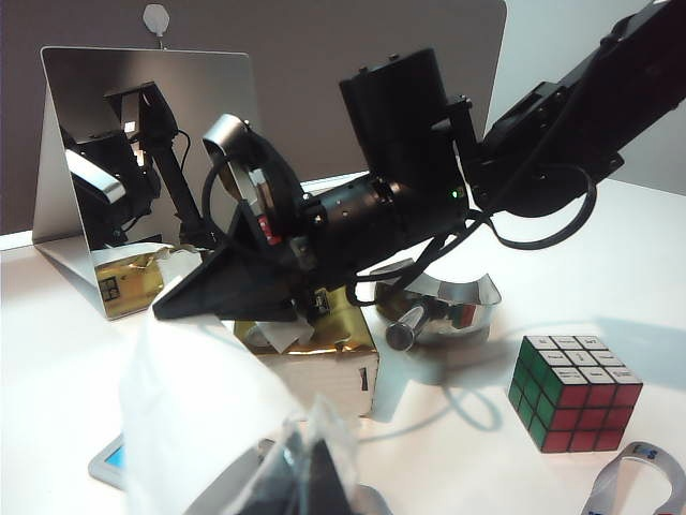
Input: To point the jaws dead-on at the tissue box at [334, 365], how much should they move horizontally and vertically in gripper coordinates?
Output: Left 0.004 meters / down 0.140 meters.
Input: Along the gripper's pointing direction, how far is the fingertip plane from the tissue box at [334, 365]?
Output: 0.184 meters.
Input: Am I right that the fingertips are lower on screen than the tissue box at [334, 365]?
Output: Yes.
